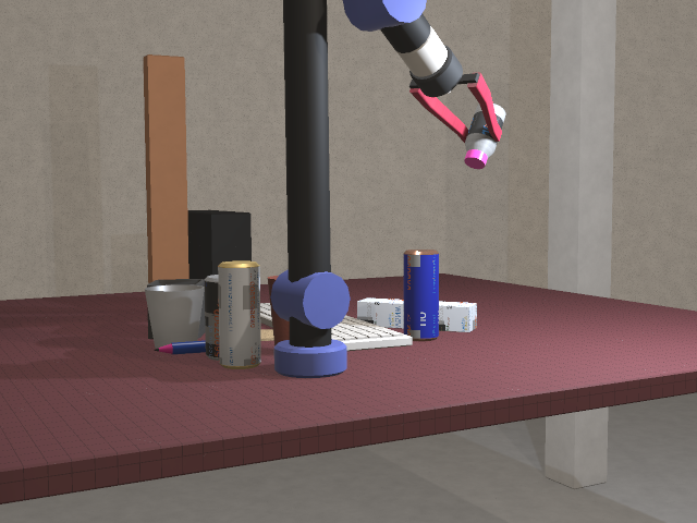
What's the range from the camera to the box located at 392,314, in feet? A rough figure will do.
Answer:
Approximately 5 feet.
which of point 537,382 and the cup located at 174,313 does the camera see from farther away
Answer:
That would be the cup located at 174,313.
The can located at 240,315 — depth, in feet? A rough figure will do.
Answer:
It's roughly 4 feet from the lens.
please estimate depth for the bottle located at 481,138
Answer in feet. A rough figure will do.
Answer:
Around 4 feet.
